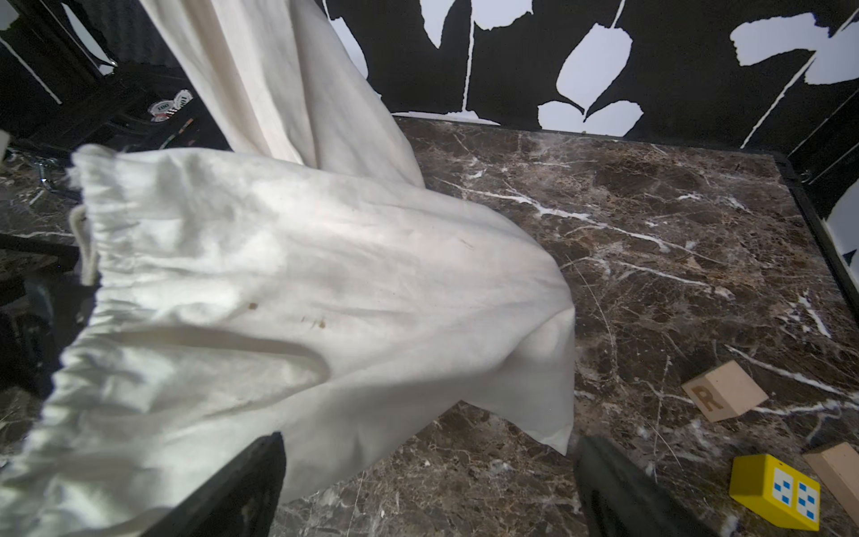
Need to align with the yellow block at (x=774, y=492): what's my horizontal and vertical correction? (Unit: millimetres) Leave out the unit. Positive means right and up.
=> [227, -117]
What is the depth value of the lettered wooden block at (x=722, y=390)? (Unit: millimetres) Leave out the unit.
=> 228
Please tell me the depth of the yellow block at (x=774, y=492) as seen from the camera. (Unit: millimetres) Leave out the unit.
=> 196
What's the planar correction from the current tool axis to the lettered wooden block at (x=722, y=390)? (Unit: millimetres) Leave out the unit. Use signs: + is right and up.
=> [224, -86]
